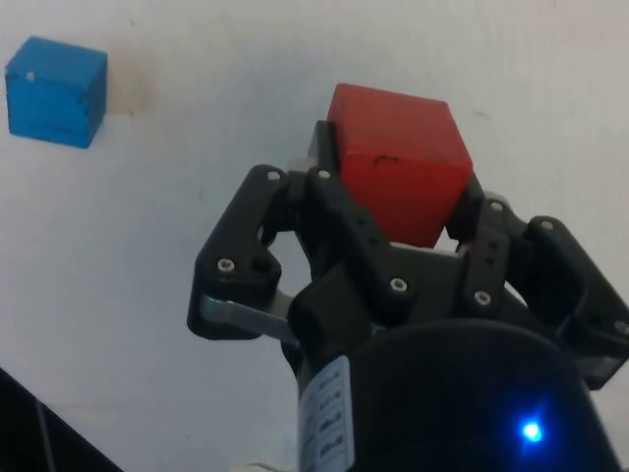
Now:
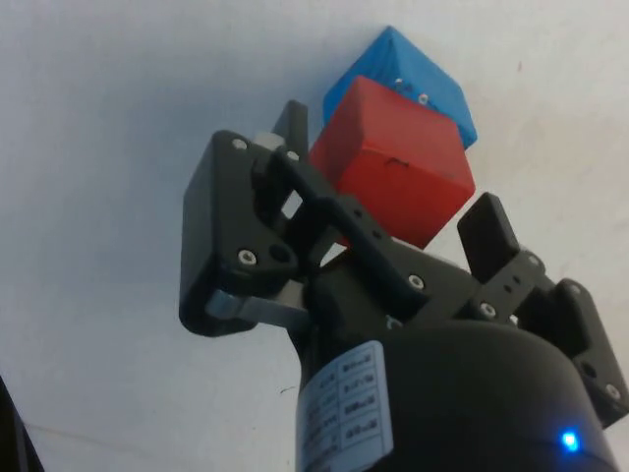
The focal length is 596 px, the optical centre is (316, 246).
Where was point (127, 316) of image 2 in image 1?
[49, 304]
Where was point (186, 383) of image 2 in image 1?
[129, 345]
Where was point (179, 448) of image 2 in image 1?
[170, 403]
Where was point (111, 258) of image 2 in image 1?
[5, 263]
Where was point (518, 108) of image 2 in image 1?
[159, 49]
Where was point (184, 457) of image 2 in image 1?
[180, 410]
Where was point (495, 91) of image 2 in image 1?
[133, 44]
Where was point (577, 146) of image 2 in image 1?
[225, 56]
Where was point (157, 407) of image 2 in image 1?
[127, 371]
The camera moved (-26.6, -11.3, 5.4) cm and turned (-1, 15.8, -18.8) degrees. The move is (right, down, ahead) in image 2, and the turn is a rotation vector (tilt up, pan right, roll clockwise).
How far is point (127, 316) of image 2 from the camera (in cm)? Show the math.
In image 1: (49, 304)
Lens distortion: small
Corrected for the turn = (49, 304) rotated by (1, -15.8, 18.8) degrees = (-184, 167)
Disparity in x = -184 − 127 = -311 px
Pixels from centre = -184 − 316 = -500 px
Depth = (focal length × move right − pixels from centre × move ahead) / disparity = (596 × (-26.6) − (-500) × 5.4) / (-311) = (-15853.6 − (-2700)) / (-311) = -13153.6 / (-311) = 42.3 cm
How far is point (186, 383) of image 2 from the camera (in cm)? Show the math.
In image 1: (129, 345)
Lens distortion: small
Corrected for the turn = (129, 345) rotated by (1, -15.8, 18.8) degrees = (-96, 244)
Disparity in x = -96 − 186 = -282 px
Pixels from centre = -96 − 316 = -412 px
Depth = (focal length × move right − pixels from centre × move ahead) / disparity = (596 × (-26.6) − (-412) × 5.4) / (-282) = (-15853.6 − (-2224.8)) / (-282) = -13628.8 / (-282) = 48.3 cm
